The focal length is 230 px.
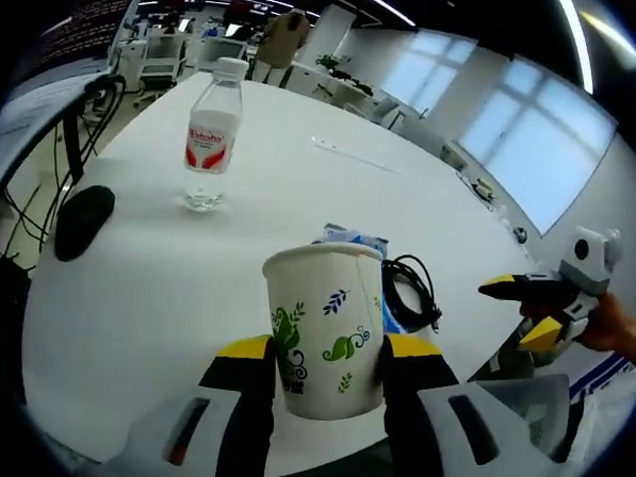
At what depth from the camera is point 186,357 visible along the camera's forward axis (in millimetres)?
143

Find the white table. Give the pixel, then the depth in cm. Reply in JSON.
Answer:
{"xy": [302, 187], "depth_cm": 36.9}

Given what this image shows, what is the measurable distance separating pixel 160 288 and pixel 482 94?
348.1 centimetres

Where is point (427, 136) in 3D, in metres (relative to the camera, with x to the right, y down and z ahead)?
(0.886, -0.836, 1.548)

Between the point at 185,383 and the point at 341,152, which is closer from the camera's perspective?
the point at 185,383

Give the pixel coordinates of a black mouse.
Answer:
(83, 219)

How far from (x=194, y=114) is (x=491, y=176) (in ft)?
9.379

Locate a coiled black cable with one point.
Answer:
[411,292]

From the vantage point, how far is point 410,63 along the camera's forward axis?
2911 millimetres

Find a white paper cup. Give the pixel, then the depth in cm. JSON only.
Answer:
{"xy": [325, 326], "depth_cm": 8.7}

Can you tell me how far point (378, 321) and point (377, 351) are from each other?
0.049ft

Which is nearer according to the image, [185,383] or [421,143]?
[185,383]

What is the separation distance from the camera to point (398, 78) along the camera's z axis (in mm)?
3159

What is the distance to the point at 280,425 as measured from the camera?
0.135 m

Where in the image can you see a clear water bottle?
(213, 135)

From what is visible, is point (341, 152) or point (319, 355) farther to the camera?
point (341, 152)

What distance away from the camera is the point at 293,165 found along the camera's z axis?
1.344 feet

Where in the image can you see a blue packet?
(356,239)

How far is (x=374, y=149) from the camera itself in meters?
0.718

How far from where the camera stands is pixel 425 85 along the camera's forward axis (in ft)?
8.896

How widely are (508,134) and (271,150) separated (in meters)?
2.847

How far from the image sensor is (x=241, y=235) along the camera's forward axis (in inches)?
9.92

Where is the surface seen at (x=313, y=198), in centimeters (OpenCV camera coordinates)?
(-0.7, -6.5, 36.3)
